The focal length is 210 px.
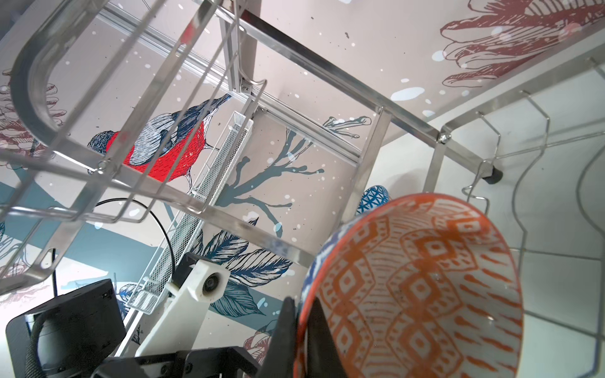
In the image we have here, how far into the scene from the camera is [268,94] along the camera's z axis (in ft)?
2.03

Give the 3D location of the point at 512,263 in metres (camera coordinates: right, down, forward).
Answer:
(0.100, 0.035, 0.101)

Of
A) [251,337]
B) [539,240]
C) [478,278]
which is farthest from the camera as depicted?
[251,337]

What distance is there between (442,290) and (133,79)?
2.530 feet

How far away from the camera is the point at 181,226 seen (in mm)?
518

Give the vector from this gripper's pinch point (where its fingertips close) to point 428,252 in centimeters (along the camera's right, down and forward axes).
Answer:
(7.7, -1.3, 3.3)

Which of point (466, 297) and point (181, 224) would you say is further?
point (181, 224)

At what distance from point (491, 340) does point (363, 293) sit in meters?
0.07

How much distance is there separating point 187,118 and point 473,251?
0.67 metres

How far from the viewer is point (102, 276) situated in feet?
1.65

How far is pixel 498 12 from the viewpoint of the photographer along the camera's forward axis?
26.1 cm

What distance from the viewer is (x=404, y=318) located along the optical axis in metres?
0.13

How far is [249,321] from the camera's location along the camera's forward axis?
0.57 metres

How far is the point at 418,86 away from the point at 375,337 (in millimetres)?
409

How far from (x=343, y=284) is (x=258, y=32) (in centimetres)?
21.2

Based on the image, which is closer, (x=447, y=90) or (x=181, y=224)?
(x=447, y=90)

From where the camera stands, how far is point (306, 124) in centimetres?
64.5

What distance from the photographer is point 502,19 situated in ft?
0.86

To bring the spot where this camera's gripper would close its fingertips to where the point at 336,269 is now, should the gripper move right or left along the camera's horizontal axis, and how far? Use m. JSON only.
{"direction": "right", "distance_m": 0.021}

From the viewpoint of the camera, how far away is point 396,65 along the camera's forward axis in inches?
14.92

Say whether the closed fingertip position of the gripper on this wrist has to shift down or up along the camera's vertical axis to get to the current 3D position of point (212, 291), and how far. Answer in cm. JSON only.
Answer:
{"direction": "down", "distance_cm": 4.8}

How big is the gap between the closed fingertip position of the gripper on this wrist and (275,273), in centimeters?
53.8

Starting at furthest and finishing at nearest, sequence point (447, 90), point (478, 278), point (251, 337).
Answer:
1. point (251, 337)
2. point (447, 90)
3. point (478, 278)

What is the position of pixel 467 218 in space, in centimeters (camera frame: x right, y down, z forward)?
(7.8, 1.4, 10.0)

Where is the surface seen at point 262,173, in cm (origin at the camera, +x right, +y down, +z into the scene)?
(-11.6, -3.4, 62.6)

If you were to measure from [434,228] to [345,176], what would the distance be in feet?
1.90

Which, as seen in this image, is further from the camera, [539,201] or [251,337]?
[251,337]
